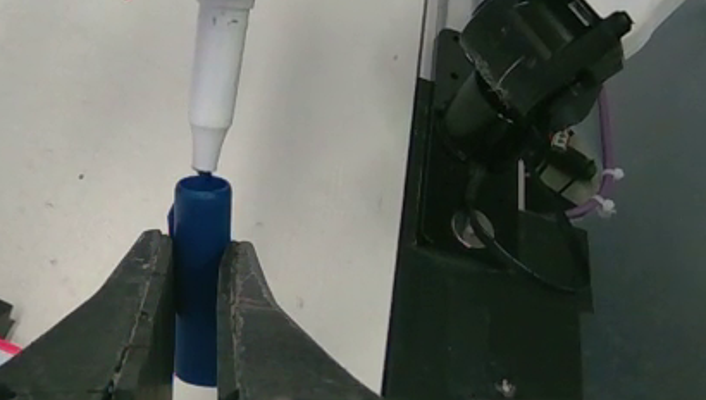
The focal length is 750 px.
Is point (x=703, y=168) less than 28 cm out from the lens? Yes or no? Answer: No.
Is point (x=259, y=154) less than 100 cm out from the lens? Yes or no? Answer: Yes.
Is point (x=484, y=145) less than 100 cm out from the lens? Yes or no? Answer: Yes.
Is point (x=272, y=52) less than 90 cm out from the lens? Yes or no? Answer: Yes.
